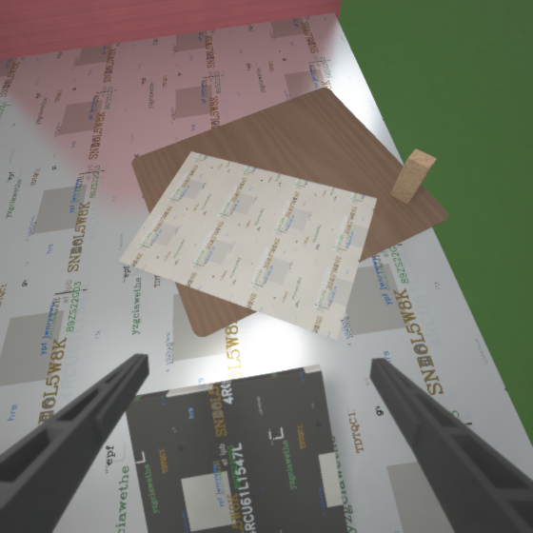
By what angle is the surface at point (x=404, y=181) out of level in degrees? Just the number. 90
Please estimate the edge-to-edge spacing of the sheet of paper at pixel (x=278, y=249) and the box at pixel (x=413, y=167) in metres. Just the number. 0.019
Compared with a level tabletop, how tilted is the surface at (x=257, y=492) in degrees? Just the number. 28
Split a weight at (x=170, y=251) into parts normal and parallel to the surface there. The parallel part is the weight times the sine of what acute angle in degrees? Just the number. 0
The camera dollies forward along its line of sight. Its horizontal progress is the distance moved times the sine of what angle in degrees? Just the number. 26
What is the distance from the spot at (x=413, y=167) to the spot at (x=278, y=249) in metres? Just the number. 0.192
